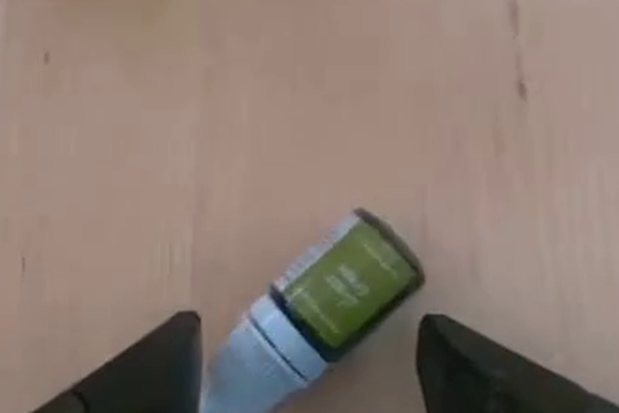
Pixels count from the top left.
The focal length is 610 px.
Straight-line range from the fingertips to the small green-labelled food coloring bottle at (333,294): 0.016 m.
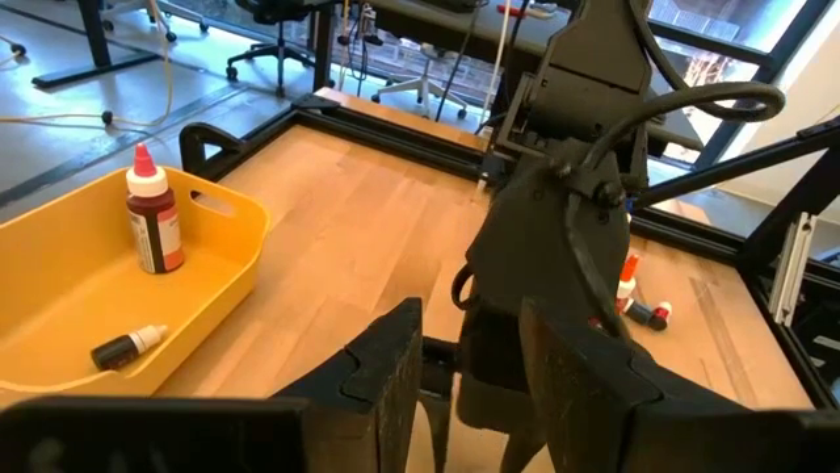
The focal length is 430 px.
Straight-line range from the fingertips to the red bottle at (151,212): 0.338 m.
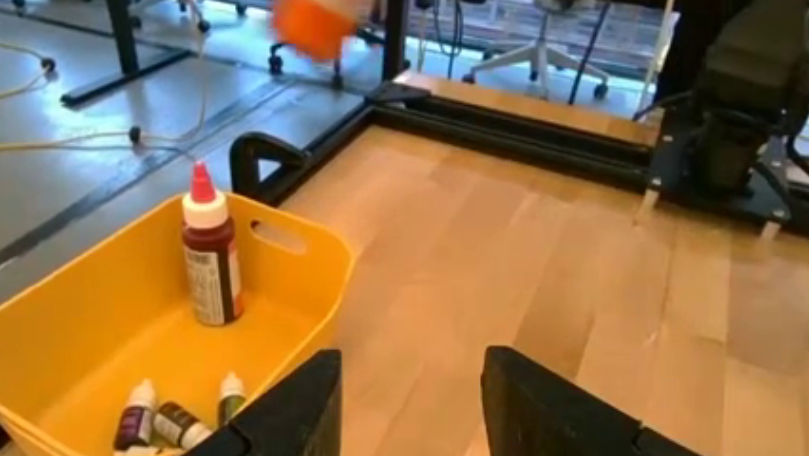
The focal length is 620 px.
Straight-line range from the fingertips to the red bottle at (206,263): 0.318 m.
